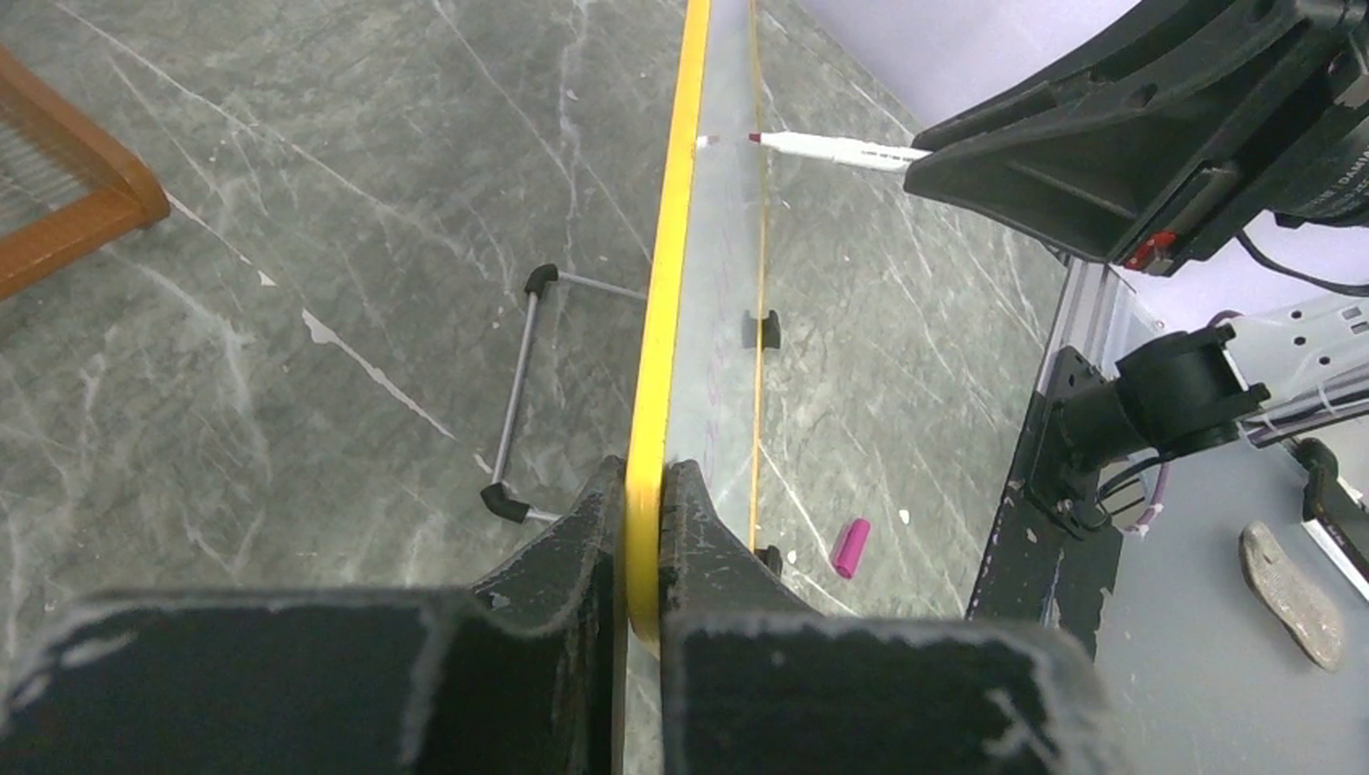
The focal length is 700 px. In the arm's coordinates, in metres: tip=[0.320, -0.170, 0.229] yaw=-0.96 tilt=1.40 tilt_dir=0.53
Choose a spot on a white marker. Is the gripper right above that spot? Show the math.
White marker: pixel (862, 154)
Where the gripper would land: (654, 473)
Offset right in the image ≈ 0.089 m
Offset up in the image ≈ 0.151 m
Image right, in the arm's axes = (cos(yaw), sin(yaw)) = (cos(-0.96), sin(-0.96)) = (0.574, -0.819)
Image up, in the arm's axes = (-sin(yaw), cos(yaw)) = (0.819, 0.574)
Move = offset right · image right + offset up · image up = 0.089 · (0.574, -0.819) + 0.151 · (0.819, 0.574) = (0.175, 0.014) m
Target = tip + move = (0.320, -0.170) + (0.175, 0.014) = (0.495, -0.156) m
Distance to move = √(0.175² + 0.014²) = 0.176 m
Lined up (within 0.02 m)? 0.176 ≥ 0.02, so no
